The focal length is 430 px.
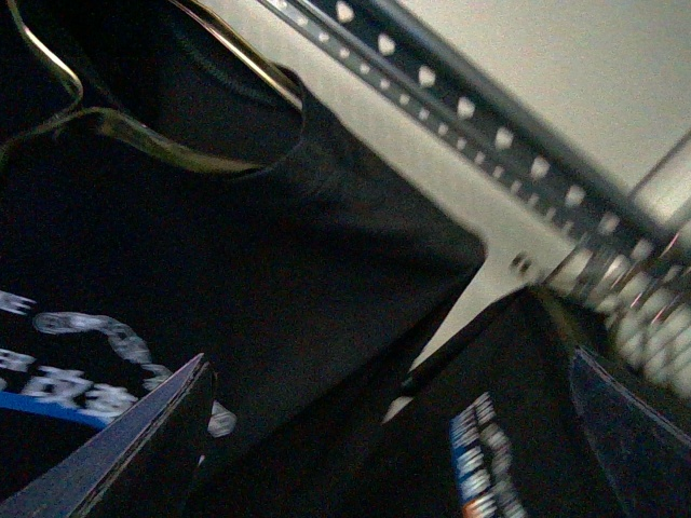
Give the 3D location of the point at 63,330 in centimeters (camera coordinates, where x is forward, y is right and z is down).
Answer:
(26.9, -17.8, 4.2)

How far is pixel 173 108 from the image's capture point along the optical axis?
0.201 metres

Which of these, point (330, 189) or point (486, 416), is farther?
point (486, 416)

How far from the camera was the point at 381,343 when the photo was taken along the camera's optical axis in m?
0.246

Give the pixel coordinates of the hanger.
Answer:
(276, 79)

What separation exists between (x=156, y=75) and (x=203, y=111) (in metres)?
0.026

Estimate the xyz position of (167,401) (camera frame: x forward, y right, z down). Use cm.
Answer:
(8.1, -3.4, 2.6)

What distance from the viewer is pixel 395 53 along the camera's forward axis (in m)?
0.420

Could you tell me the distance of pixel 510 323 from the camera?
0.704 metres

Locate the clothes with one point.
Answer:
(270, 260)

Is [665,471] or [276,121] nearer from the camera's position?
[665,471]

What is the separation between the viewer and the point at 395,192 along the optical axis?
7.94 inches

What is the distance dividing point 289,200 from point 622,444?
0.143 m

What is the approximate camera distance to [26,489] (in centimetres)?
6.2

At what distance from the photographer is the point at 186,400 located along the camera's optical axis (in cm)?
8.5

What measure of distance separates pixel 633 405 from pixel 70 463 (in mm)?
98

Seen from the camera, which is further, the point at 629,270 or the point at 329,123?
the point at 629,270

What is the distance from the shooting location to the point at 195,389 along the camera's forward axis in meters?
0.090

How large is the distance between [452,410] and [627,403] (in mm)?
708
